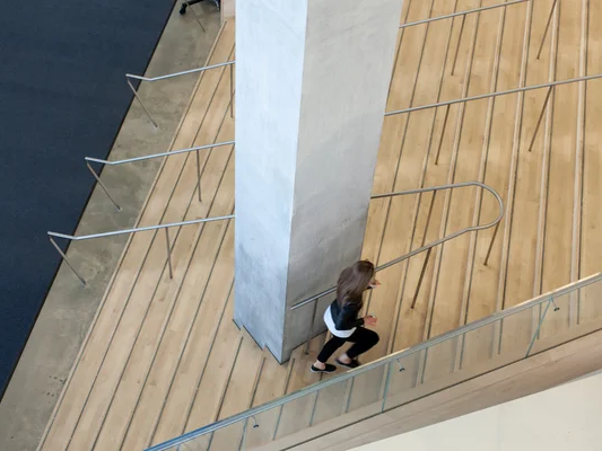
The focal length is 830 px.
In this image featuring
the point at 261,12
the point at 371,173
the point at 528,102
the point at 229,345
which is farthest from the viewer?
the point at 528,102

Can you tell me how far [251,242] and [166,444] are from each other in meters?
1.19

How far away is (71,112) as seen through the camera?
23.4 ft

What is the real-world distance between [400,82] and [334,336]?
2621 mm

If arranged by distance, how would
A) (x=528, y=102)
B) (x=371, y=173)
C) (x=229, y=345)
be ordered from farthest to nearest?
(x=528, y=102) → (x=229, y=345) → (x=371, y=173)

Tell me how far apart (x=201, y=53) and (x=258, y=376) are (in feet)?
11.9

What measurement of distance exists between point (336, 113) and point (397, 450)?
1.65 m

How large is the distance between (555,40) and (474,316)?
2.70 meters

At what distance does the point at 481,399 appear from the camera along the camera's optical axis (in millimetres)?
4516

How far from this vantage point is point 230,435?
434 centimetres

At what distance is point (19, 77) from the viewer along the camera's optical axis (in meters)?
7.35

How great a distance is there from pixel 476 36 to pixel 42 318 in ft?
13.4

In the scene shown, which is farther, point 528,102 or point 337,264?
point 528,102

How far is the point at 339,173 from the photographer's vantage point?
412cm

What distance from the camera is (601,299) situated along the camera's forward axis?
14.4 ft

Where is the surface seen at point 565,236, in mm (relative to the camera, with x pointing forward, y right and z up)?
(5681, 1801, -73)

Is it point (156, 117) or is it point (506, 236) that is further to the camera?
point (156, 117)

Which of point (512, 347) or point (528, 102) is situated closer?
point (512, 347)

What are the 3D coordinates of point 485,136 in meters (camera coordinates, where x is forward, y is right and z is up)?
(6.23, 1.38, 0.66)

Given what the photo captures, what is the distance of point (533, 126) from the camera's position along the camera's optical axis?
6259 mm

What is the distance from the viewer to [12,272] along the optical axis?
20.0ft

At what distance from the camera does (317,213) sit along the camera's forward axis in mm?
4236

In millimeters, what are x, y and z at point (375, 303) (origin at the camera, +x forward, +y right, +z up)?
(5444, 488, -514)
